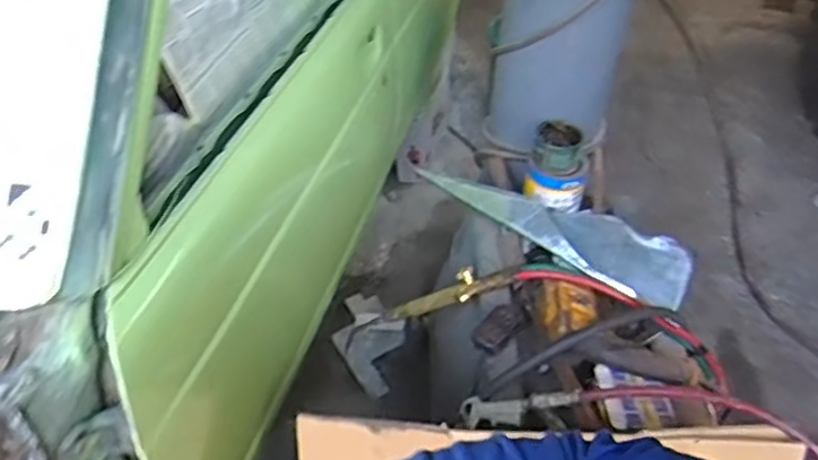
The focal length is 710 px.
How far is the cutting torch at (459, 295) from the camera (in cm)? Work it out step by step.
Edge pixels: (389, 319), (517, 268)
Actual size ≈ 24.0 cm
Apparent size = √((517 − 389)² + (319 − 268)²) = 138 px
Distance = focal length × actual size / apparent size = 710 × 24.0 / 138 = 123.5 cm
